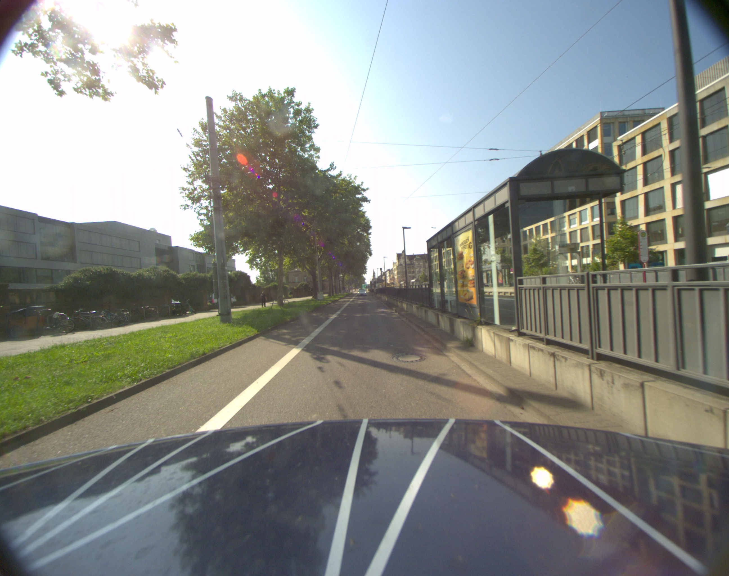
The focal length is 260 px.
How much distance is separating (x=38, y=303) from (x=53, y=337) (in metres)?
2.62

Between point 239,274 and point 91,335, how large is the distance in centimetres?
2201

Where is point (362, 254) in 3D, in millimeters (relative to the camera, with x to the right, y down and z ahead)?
(-634, -7238, 50637)

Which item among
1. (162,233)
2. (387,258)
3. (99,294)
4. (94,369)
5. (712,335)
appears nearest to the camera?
(712,335)

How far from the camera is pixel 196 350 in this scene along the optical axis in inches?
258

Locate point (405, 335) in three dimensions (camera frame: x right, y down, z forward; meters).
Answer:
(1.30, 1.46, 8.39)

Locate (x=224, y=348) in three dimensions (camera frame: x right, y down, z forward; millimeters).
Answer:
(-3903, 1603, 7077)

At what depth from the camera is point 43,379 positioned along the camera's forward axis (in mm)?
5166

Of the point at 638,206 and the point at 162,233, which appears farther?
the point at 162,233

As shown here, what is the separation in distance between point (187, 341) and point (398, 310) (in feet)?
37.3

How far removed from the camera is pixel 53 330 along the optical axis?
1153 cm

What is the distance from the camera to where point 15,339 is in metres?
10.8

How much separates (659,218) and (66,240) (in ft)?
285

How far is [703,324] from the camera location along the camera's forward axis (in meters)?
1.83

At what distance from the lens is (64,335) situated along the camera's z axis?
11.6 metres

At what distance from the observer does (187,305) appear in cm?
1990

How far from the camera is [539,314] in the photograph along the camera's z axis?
3549mm

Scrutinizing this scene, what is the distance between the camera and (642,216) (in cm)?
3208

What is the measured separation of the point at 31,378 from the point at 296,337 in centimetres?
577

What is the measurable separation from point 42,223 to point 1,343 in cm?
4935

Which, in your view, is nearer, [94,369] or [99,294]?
[94,369]

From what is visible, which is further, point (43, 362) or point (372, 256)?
point (372, 256)

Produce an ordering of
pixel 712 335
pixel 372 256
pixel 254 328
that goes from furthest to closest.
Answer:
pixel 372 256 > pixel 254 328 > pixel 712 335
